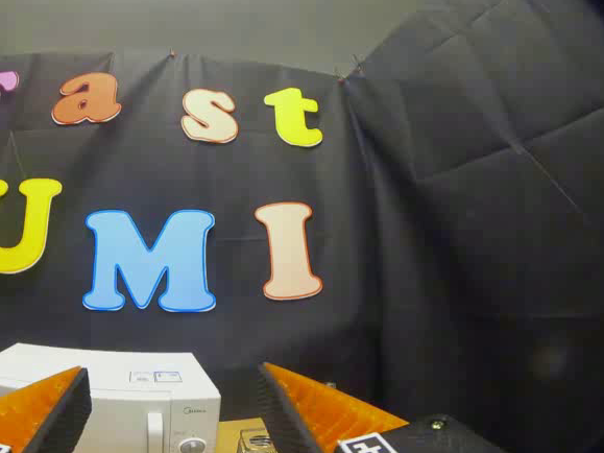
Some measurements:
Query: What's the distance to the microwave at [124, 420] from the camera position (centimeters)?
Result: 34.9
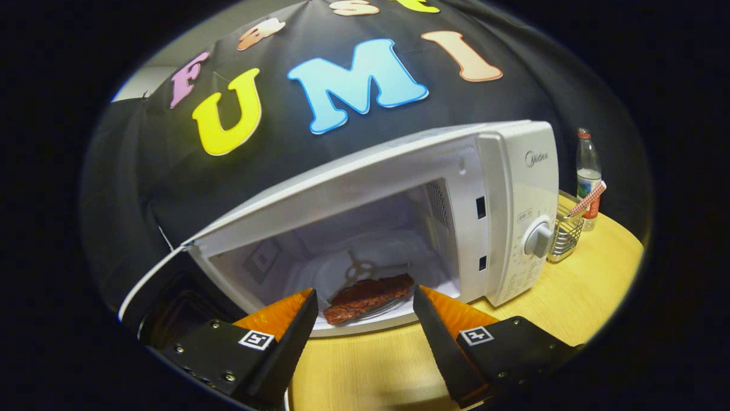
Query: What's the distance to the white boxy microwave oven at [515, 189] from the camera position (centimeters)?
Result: 9.9
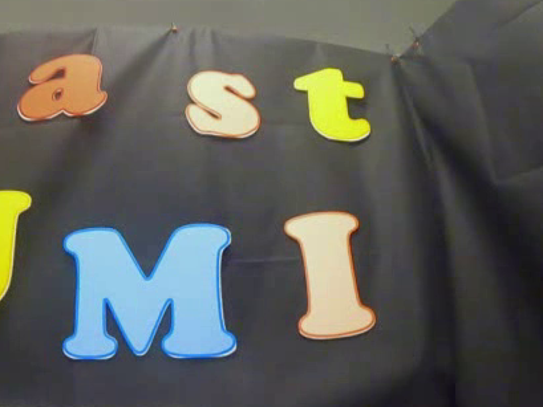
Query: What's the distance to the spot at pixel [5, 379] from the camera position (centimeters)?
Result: 65.8
